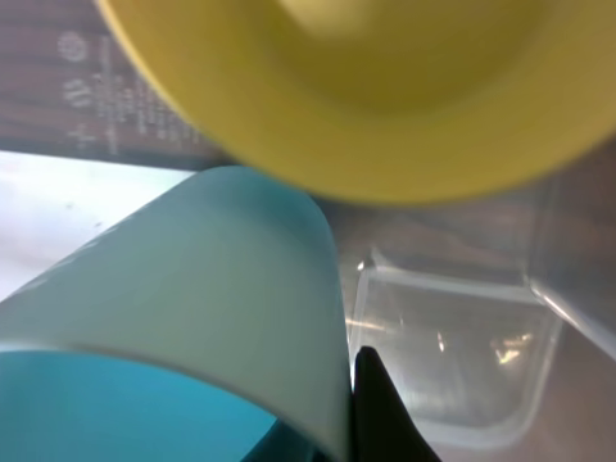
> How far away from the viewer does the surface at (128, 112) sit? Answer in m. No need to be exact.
0.15
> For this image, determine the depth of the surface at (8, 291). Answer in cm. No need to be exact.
19
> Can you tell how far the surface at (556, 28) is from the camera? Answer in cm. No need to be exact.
10
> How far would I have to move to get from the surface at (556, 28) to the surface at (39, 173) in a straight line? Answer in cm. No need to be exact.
18
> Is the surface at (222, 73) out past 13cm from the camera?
No.
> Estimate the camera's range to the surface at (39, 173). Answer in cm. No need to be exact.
17
